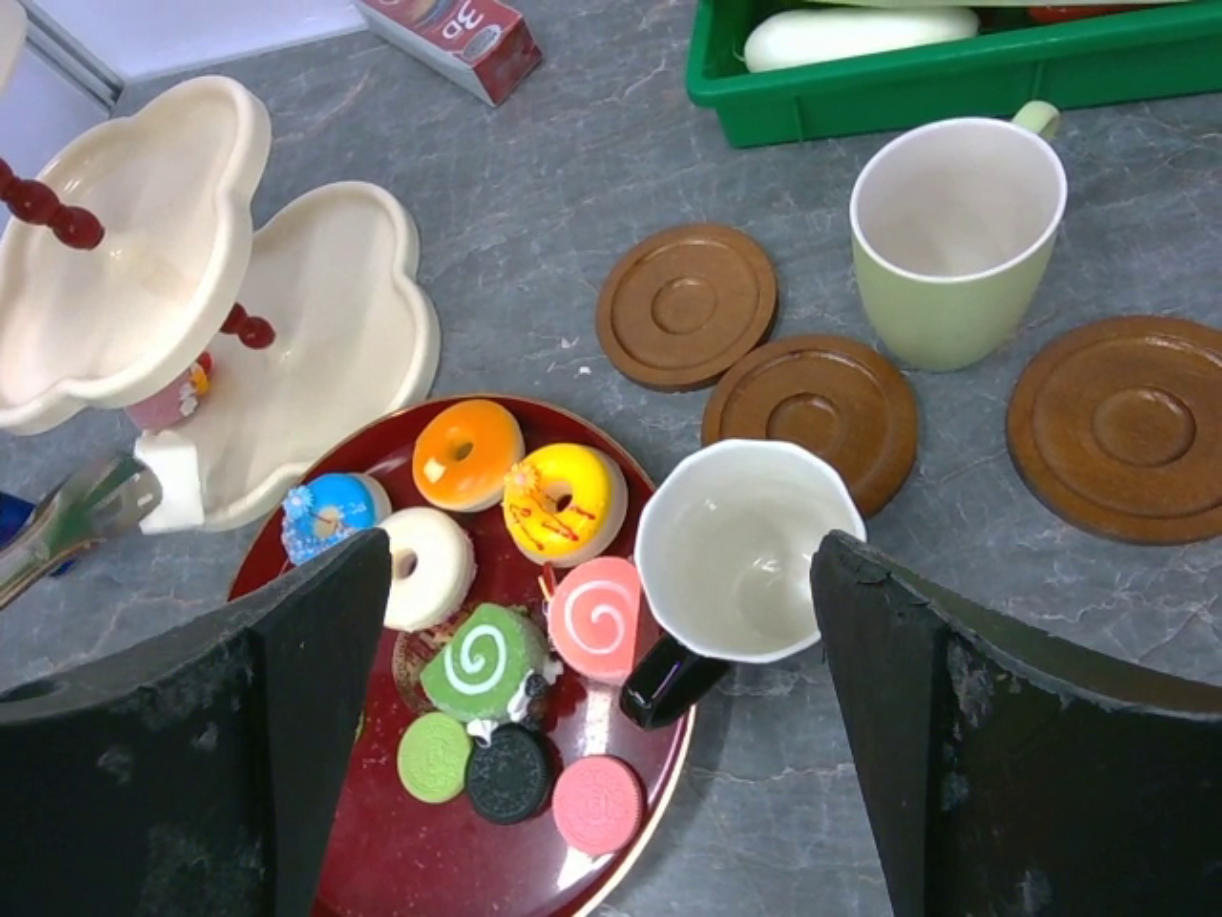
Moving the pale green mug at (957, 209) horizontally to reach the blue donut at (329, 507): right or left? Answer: left
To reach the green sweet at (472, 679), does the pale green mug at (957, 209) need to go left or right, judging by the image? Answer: left
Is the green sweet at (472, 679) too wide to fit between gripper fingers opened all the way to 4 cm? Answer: Yep.
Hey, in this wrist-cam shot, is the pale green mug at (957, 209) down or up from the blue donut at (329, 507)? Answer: up
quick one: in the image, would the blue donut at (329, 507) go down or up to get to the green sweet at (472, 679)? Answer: down
